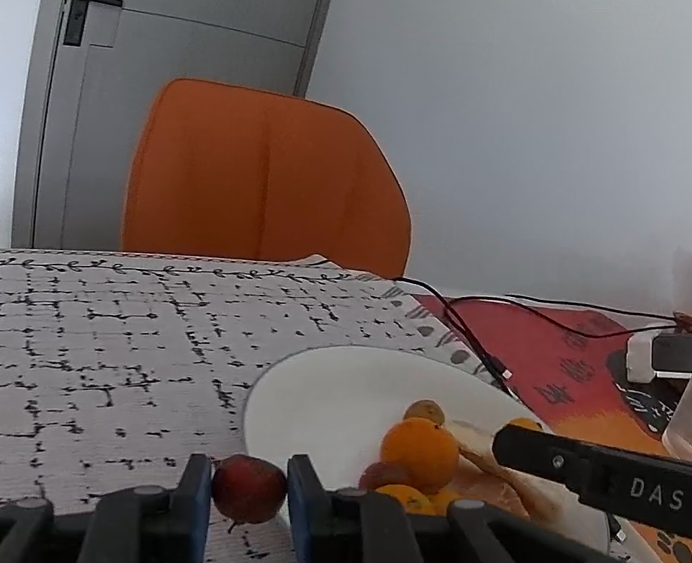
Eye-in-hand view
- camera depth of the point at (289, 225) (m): 0.82
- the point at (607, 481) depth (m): 0.16
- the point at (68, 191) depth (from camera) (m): 1.47
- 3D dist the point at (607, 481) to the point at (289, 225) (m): 0.70
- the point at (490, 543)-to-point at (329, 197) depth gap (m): 0.76
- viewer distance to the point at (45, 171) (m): 1.40
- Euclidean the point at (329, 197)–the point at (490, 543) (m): 0.78
